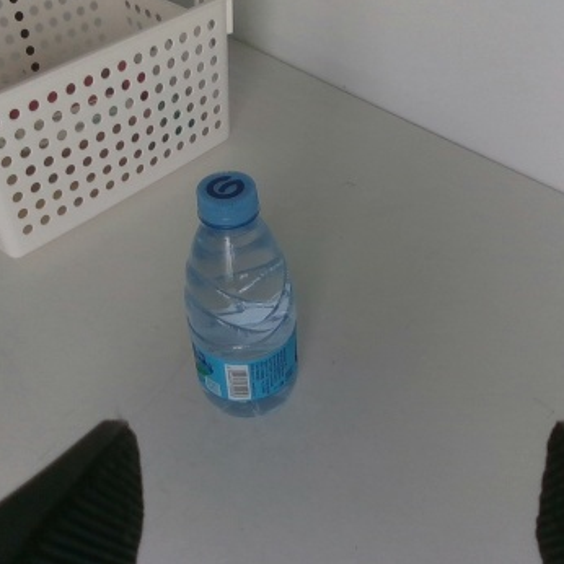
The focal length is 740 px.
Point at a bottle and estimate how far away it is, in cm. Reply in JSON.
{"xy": [238, 299], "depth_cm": 40.6}
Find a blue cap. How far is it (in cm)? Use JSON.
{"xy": [229, 199], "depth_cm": 37.8}
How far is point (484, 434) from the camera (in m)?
0.459
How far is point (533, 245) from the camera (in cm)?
58.7
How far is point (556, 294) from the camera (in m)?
0.546
